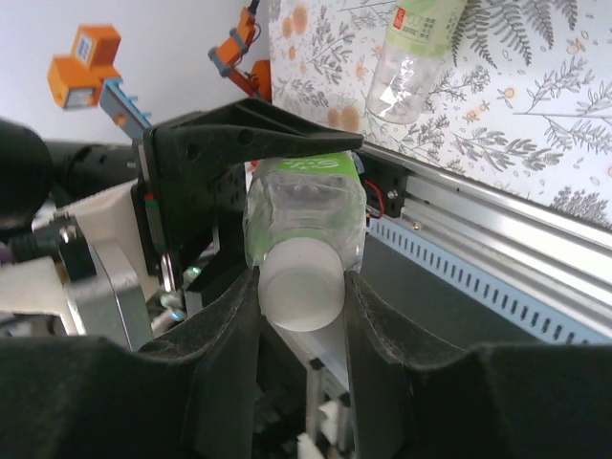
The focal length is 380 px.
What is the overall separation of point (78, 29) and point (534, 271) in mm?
686

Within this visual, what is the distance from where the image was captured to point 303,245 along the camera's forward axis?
0.459 feet

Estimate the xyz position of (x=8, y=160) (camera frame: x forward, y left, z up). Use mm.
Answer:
(172, 138, 31)

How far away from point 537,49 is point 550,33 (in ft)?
0.043

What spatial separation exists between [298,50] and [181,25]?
21.2cm

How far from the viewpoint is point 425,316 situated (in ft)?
1.680

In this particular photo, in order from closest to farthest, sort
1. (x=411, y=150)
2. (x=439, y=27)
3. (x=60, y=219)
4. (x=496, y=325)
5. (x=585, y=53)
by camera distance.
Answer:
(x=60, y=219) → (x=585, y=53) → (x=439, y=27) → (x=496, y=325) → (x=411, y=150)

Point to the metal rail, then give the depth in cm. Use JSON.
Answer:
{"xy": [497, 238], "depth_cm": 38.6}

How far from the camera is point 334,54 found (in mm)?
524

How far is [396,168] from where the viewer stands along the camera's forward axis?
46.9cm

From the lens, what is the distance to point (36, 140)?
192 millimetres

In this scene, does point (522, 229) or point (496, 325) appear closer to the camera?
point (522, 229)

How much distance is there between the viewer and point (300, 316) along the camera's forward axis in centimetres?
13.9

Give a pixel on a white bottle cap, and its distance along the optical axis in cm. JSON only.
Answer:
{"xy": [302, 284], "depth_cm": 13.4}

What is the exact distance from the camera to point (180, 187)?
18.1cm

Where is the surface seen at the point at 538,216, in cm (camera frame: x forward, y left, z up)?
(34.4, -21.3, 1.1)

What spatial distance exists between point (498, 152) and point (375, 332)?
0.337 meters

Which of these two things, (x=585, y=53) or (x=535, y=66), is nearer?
(x=585, y=53)

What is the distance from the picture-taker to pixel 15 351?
0.111ft
